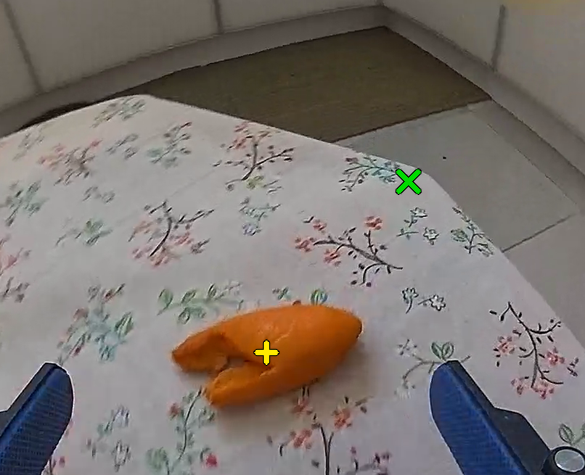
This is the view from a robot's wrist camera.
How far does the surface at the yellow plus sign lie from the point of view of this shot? Roughly 0.182 m from the viewpoint.
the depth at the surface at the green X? The camera is 0.274 m from the surface at the green X.
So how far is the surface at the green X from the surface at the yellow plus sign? Close to 0.150 m.
